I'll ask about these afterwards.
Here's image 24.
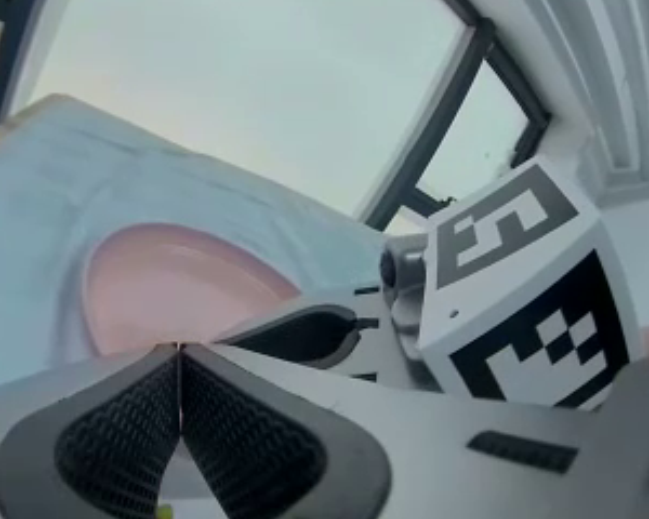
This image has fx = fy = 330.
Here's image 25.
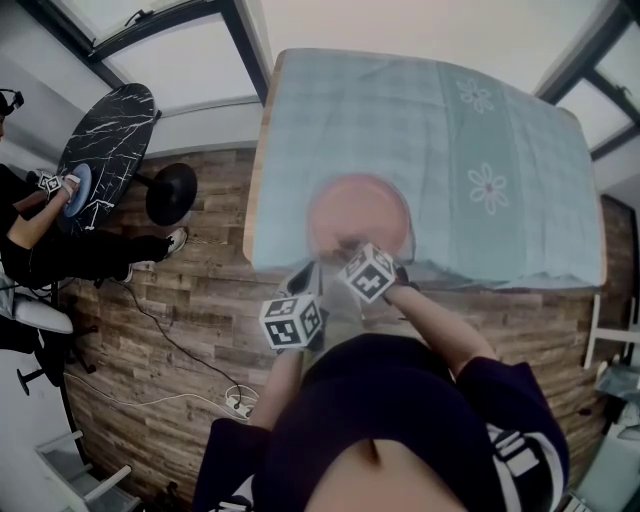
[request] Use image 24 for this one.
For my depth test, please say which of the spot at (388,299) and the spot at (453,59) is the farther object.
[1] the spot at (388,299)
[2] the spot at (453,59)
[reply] [2]
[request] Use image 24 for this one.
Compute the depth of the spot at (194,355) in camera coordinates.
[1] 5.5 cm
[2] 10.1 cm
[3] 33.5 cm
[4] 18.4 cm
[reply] [2]
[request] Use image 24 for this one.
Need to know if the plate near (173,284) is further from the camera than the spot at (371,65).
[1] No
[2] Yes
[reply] [1]
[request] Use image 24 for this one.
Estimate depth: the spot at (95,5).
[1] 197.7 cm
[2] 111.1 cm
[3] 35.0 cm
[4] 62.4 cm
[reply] [4]
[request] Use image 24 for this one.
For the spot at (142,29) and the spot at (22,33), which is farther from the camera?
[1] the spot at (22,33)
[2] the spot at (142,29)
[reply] [2]
